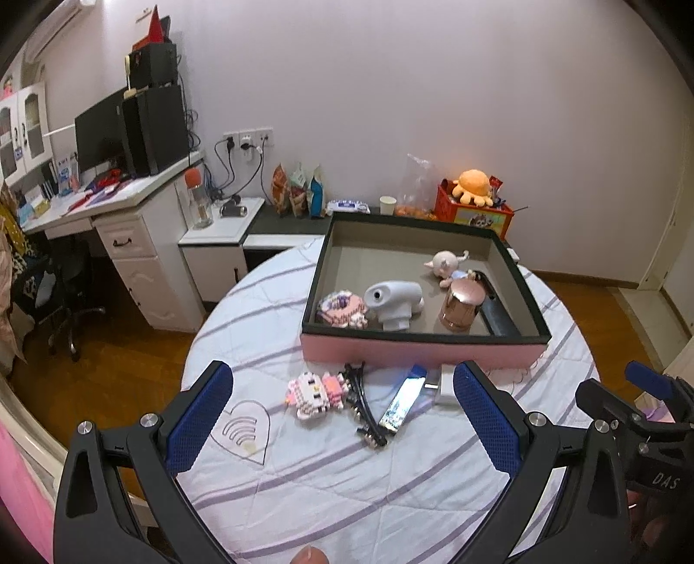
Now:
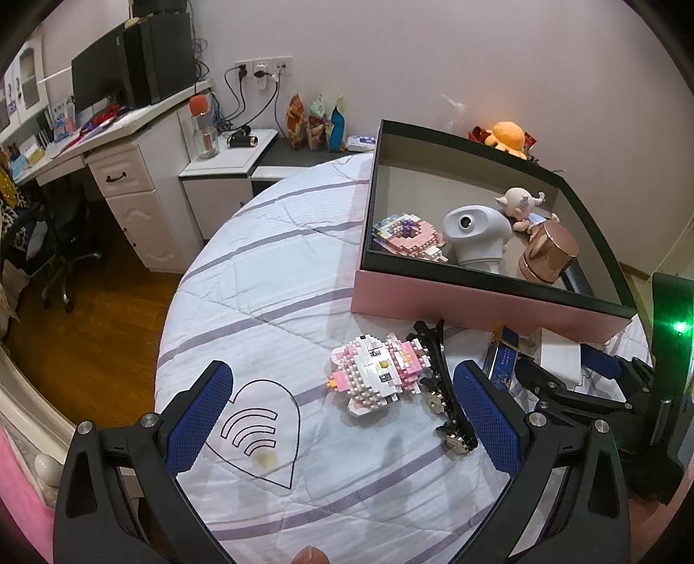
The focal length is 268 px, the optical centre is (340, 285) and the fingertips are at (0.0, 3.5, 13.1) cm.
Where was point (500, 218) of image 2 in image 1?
[405, 287]
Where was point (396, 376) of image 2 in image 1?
[324, 396]
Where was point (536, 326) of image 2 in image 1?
[439, 363]
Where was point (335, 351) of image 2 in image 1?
[290, 383]
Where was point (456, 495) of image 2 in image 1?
[372, 477]
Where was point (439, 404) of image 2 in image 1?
[356, 415]
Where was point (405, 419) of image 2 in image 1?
[336, 424]
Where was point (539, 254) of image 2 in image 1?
[449, 307]
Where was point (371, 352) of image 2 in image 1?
[309, 381]
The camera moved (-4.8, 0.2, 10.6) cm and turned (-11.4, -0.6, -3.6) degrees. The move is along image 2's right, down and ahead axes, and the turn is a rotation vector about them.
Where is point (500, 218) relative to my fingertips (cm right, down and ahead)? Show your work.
Match in image 1: (405, 287)
Lens distortion: too large to triangulate
Depth by eye ≈ 17.5 cm
Right of the camera ≈ 12.3 cm
Down from the camera ≈ -5.2 cm
From the fingertips = (right, down, depth) - fingertips = (12.3, -5.2, 17.5) - (0.0, 3.5, 13.1) = (12.3, -8.7, 4.4) cm
Between the fingers? no
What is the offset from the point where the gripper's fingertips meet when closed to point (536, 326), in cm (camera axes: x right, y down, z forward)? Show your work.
Match in image 1: (439, 363)
Lens distortion: too large to triangulate
Depth by eye ≈ 16.9 cm
Right of the camera ≈ 15.6 cm
Down from the camera ≈ 3.3 cm
From the fingertips = (right, down, depth) - fingertips = (15.6, 3.3, 16.9) - (0.0, 3.5, 13.1) = (15.6, -0.2, 3.8) cm
Between the fingers? no
